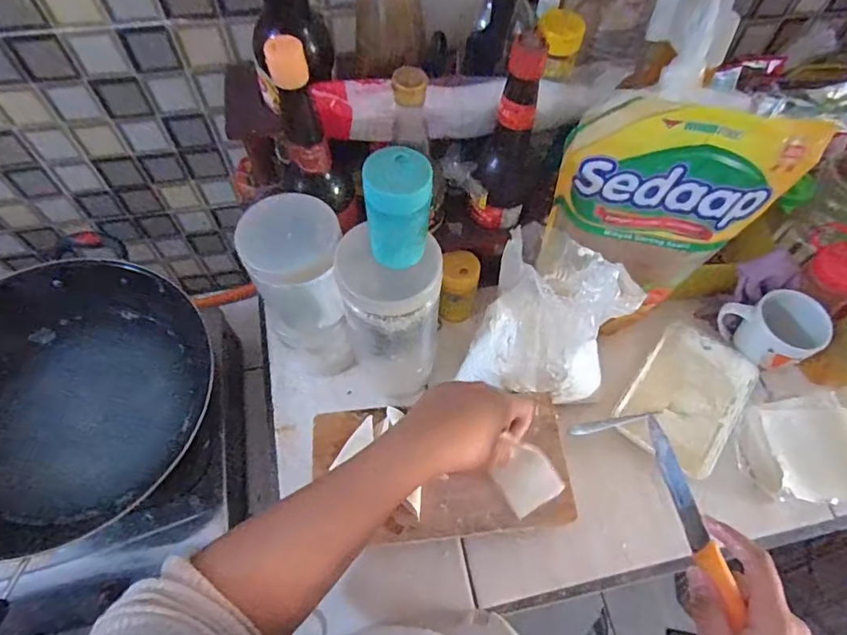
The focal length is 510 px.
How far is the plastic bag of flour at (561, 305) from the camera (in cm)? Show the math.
Edges: (564, 233), (503, 390)
Real size ≈ 17.0 cm
Size in the image = √((564 − 503)² + (390 − 233)²) = 168 px
Distance = focal length × real size ÷ size in the image = 510 × 17.0 ÷ 168 = 51.6 cm
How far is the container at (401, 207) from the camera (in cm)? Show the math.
Edges: (397, 145), (397, 270)
Real size ≈ 9.7 cm
Size in the image = 270 − 145 = 125 px
Distance = focal length × real size ÷ size in the image = 510 × 9.7 ÷ 125 = 39.6 cm
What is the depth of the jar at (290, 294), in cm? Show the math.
Edges: (298, 192), (315, 375)
Real size ≈ 18.6 cm
Size in the image = √((315 − 298)² + (375 − 192)²) = 184 px
Distance = focal length × real size ÷ size in the image = 510 × 18.6 ÷ 184 = 51.6 cm
